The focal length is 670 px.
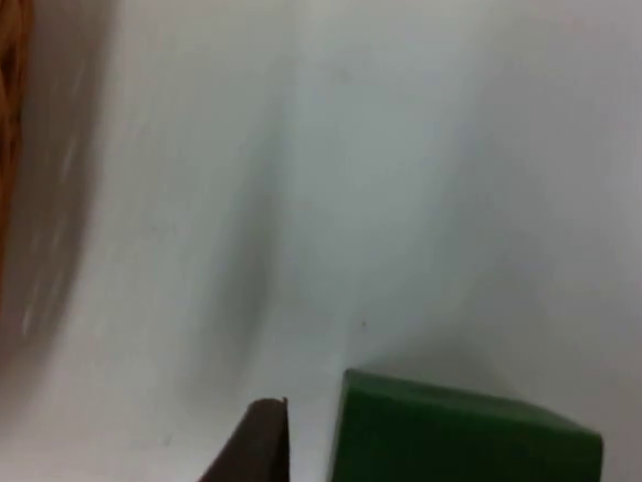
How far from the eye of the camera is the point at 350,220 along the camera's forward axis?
18.1cm

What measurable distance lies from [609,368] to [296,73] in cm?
11.4

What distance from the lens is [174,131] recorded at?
18.7 centimetres

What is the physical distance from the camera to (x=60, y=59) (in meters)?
0.191

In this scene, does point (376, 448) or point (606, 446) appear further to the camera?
point (606, 446)

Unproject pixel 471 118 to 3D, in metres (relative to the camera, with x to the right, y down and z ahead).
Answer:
(0.040, -0.033, 0.184)

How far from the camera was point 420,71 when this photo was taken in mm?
186

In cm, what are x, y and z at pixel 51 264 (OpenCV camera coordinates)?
(-7.3, 0.6, 18.3)

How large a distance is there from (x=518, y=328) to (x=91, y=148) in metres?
0.125

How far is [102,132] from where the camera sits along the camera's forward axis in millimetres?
188

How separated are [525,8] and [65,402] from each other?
0.163m

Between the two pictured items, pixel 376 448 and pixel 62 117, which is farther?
pixel 62 117

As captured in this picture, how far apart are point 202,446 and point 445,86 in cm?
11.6

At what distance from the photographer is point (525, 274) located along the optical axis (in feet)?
0.582

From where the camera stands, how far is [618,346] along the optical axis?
6.85 inches

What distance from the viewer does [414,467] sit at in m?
0.125

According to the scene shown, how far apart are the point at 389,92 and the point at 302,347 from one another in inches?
2.88

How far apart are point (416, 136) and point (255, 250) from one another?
0.053m

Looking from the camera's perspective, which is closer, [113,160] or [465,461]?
[465,461]

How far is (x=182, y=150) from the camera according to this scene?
7.32 inches

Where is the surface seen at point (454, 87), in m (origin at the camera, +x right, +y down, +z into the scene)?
(0.036, -0.041, 0.185)
